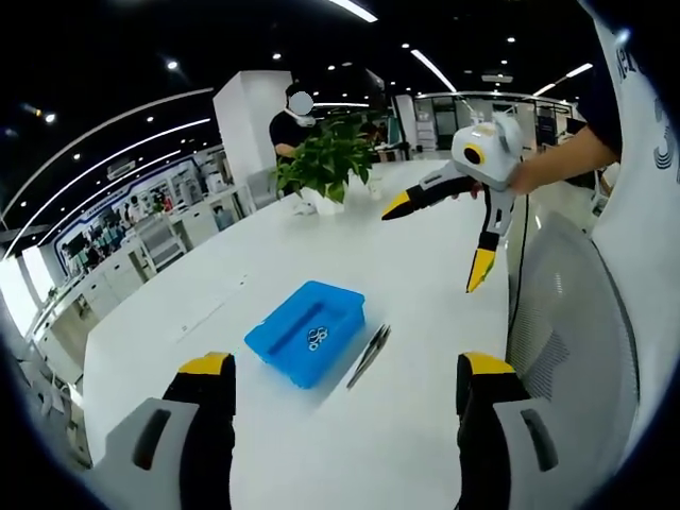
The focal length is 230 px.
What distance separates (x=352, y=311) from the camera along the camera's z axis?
320 mm

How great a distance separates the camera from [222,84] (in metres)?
2.341

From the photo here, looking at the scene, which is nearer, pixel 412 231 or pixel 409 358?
pixel 409 358

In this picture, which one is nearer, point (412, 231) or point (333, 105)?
point (412, 231)

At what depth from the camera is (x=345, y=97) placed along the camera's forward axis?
4.502 m

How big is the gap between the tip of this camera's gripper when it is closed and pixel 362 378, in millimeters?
187

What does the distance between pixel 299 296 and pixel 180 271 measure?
2.153 ft

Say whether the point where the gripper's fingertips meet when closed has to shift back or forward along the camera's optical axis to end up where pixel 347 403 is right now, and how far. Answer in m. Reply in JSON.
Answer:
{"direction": "forward", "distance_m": 0.123}

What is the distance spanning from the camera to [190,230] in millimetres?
2142

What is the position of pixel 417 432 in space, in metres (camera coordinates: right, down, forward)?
(0.084, 0.201, 0.182)

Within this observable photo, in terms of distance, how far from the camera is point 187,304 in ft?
1.642

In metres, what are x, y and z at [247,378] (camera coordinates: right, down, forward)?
(-0.151, 0.195, 0.290)

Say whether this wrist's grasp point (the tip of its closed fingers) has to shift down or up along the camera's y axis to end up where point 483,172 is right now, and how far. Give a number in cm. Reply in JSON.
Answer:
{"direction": "up", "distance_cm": 15.1}

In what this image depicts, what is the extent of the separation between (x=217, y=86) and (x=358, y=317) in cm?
410.1

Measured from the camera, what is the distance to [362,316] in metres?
0.347

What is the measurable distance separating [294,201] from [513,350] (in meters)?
1.168

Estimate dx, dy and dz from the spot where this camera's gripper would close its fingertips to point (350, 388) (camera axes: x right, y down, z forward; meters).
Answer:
(0.006, 0.117, 0.142)

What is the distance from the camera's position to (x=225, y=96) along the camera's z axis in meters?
2.405

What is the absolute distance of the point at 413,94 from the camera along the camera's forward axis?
4886 mm

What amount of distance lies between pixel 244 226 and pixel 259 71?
117.31 inches

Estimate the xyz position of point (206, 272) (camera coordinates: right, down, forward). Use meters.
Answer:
(-0.455, 0.058, 0.648)

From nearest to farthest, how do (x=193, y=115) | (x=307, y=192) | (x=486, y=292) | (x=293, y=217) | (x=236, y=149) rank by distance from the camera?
(x=486, y=292) → (x=307, y=192) → (x=293, y=217) → (x=236, y=149) → (x=193, y=115)

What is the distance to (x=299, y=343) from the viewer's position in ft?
1.118

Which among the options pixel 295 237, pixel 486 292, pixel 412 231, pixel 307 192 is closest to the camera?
pixel 486 292

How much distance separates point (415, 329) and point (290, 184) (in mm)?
654

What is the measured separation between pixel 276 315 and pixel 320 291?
3.58 inches

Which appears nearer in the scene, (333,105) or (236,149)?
(236,149)
